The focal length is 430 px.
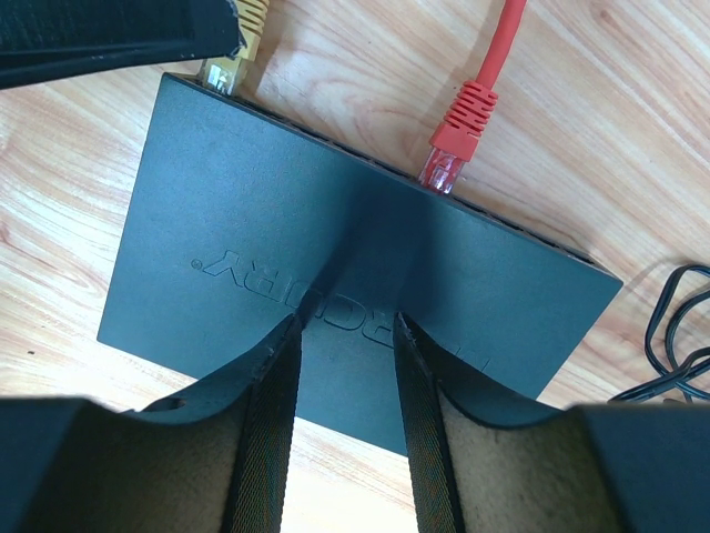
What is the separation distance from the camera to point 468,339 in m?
0.149

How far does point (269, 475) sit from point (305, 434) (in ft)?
0.383

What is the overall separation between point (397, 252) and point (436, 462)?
0.073 meters

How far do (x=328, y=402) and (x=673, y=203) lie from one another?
0.146 metres

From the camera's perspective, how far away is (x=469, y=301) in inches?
5.66

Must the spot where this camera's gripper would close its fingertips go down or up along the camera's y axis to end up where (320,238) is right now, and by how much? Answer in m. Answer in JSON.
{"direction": "up", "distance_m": 0.029}

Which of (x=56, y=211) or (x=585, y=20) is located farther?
(x=56, y=211)

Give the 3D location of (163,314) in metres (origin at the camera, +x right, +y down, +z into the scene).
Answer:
(-0.065, 0.018, 0.150)

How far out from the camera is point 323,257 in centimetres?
14.0

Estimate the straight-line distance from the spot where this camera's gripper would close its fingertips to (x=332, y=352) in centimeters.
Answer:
1.3

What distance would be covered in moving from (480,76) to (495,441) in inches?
4.53

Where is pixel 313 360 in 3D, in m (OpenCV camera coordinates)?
(-0.013, 0.034, 0.155)

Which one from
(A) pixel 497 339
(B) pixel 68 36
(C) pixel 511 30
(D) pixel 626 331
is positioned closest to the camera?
(B) pixel 68 36

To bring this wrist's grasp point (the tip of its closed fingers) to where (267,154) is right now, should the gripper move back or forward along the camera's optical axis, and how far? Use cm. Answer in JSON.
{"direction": "back", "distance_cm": 2.1}

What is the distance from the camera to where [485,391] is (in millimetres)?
81

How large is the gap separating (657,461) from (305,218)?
0.114 m

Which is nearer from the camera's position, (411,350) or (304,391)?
(411,350)

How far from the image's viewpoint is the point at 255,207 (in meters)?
0.134

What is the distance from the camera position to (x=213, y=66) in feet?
0.415

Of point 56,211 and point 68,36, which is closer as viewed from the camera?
point 68,36

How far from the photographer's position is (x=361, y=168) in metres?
0.129

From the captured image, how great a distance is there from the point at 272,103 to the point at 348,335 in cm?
8.4

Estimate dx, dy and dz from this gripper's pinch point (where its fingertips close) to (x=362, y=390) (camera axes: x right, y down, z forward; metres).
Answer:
(0.006, 0.026, 0.011)

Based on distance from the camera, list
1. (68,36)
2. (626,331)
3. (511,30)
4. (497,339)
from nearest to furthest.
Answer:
(68,36)
(511,30)
(497,339)
(626,331)

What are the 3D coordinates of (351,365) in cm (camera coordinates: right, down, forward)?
(0.0, 3.7, 15.6)

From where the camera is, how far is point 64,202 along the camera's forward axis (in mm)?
162

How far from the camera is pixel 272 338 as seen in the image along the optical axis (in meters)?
0.116
